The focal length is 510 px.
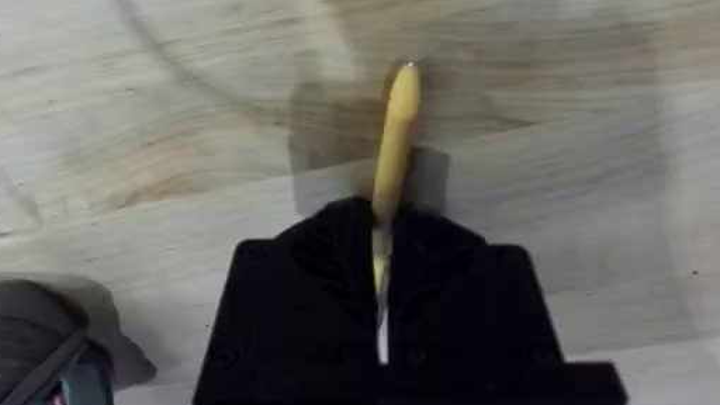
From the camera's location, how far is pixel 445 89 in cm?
17.3

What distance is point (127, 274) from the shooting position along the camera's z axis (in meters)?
0.24

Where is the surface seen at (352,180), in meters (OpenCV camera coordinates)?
(-0.003, -0.009, 0.199)

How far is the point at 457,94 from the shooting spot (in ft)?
0.57

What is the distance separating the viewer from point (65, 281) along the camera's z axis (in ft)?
0.80

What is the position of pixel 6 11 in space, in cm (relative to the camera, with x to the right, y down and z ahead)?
(-11.3, -6.1, 16.6)

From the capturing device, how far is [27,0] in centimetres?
16.4

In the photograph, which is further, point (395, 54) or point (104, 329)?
point (104, 329)

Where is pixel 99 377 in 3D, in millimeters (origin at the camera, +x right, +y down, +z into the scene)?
(-119, 80, 244)

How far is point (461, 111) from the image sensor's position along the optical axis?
0.585ft

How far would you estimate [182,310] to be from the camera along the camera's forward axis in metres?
0.25

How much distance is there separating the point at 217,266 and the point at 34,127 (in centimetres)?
8.9

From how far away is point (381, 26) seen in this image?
16.1 centimetres

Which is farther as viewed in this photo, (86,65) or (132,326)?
(132,326)

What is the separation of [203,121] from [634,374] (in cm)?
24.2

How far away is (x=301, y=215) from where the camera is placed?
21.1 centimetres

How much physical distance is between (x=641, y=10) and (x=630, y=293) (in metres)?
0.13

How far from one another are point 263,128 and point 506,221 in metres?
0.10

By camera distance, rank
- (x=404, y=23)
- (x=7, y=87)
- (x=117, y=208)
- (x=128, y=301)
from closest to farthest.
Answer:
1. (x=404, y=23)
2. (x=7, y=87)
3. (x=117, y=208)
4. (x=128, y=301)

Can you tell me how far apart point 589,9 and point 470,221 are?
9.0 cm

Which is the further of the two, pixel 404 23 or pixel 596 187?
pixel 596 187

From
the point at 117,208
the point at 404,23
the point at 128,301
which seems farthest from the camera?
the point at 128,301

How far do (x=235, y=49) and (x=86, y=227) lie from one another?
0.357ft
